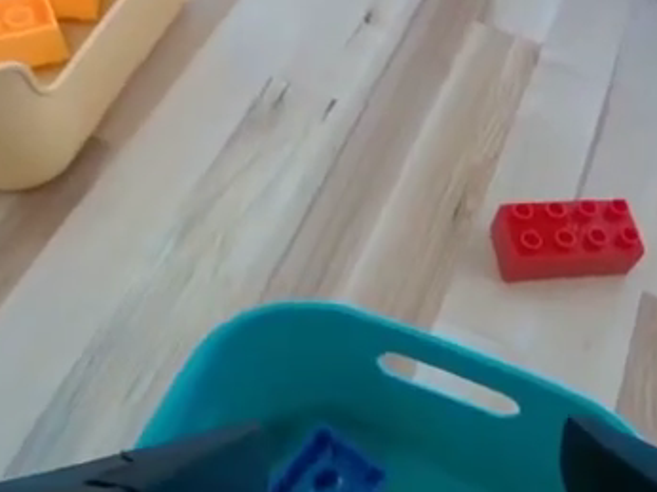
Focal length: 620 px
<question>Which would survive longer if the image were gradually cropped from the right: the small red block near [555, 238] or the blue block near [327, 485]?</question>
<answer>The blue block</answer>
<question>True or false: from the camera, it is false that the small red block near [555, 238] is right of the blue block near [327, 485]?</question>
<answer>False</answer>
